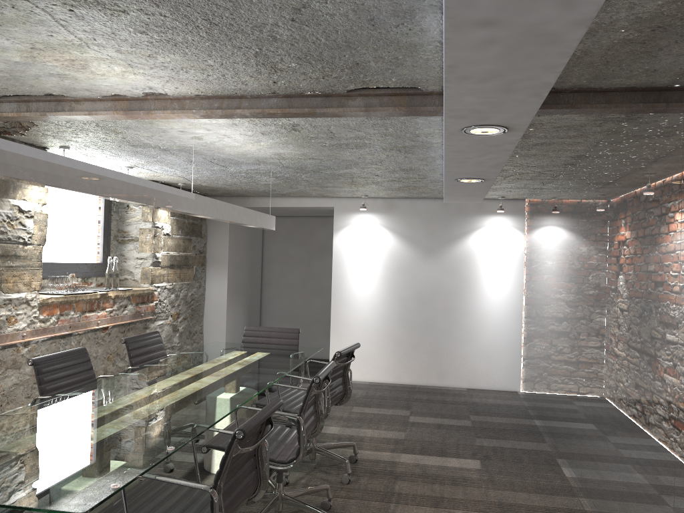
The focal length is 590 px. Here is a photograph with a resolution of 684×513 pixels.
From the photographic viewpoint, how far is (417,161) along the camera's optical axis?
439cm

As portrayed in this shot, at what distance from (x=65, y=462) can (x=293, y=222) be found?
6646 millimetres

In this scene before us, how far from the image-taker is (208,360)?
395 centimetres

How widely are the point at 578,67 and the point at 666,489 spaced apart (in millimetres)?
1664

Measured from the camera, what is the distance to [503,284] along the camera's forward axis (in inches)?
262

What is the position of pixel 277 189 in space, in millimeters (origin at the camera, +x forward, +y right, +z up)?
(6391, -695, 724)

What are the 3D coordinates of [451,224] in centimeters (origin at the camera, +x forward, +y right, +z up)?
(676, 125, 36)

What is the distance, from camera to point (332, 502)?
135 inches

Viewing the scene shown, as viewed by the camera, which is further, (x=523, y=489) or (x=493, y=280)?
(x=493, y=280)

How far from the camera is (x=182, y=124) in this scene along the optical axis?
11.1ft

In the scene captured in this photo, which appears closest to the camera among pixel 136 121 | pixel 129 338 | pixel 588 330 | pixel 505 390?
pixel 136 121

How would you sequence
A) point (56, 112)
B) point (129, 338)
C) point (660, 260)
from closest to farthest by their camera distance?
1. point (660, 260)
2. point (56, 112)
3. point (129, 338)

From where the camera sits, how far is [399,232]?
686 centimetres

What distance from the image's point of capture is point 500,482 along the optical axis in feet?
12.5

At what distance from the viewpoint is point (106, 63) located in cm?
234

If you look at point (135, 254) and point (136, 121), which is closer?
point (136, 121)

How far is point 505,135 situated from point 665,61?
791 millimetres

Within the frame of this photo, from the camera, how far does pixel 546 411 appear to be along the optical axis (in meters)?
4.98

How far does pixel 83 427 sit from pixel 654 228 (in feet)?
8.17

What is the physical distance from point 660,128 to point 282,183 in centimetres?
390

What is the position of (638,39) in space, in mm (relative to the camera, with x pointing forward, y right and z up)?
(1935, 968, 710)

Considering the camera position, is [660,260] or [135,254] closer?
[660,260]

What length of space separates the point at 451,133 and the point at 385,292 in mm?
4213
